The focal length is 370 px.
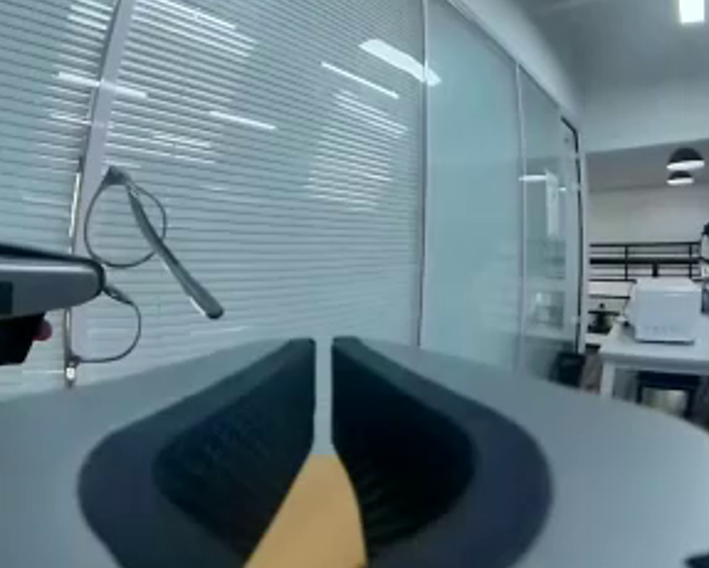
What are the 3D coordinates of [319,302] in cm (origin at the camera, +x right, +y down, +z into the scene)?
(-9.5, 5.3, 106.2)

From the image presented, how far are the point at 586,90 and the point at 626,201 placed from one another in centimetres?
223.1

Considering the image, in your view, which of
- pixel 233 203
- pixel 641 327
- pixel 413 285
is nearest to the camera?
pixel 233 203

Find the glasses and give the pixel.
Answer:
(127, 228)

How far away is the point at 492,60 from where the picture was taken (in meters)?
1.754

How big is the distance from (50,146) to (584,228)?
4.322 m

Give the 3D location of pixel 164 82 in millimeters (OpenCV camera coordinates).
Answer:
(-403, -399, 635)

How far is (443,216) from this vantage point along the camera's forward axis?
57.52 inches

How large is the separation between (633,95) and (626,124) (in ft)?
1.065

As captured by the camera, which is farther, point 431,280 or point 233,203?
point 431,280

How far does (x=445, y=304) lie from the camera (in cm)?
155.6

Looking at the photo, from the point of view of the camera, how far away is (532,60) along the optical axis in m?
2.251

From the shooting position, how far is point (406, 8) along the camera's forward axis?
3.844 feet

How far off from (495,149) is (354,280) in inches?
46.88

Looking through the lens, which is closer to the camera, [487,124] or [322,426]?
[322,426]

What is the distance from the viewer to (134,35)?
56.1cm

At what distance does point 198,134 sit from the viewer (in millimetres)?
719

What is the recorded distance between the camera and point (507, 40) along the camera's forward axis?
75.25 inches
